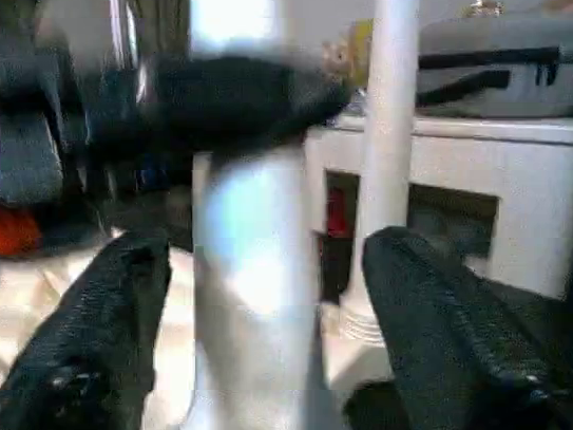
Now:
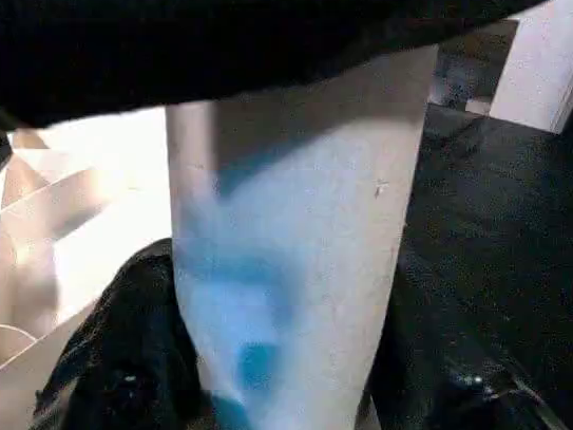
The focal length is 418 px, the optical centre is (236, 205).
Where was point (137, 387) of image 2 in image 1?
on the gripper
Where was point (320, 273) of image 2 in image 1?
out of view
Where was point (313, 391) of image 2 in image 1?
out of view
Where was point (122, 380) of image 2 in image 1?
on the gripper
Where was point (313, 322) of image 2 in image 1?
out of view
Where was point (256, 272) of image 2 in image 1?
out of view
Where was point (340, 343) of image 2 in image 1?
out of view
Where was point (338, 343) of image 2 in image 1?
out of view
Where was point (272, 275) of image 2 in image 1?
out of view
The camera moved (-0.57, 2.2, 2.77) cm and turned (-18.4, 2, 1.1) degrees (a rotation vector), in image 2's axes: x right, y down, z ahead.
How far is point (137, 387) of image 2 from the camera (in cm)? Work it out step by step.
Same point in image 1: it moves with the camera, so can't triangulate
Depth: about 6.3 cm
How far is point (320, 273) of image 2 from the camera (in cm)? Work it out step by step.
Same point in image 1: out of view, so can't triangulate
Depth: about 6.4 cm
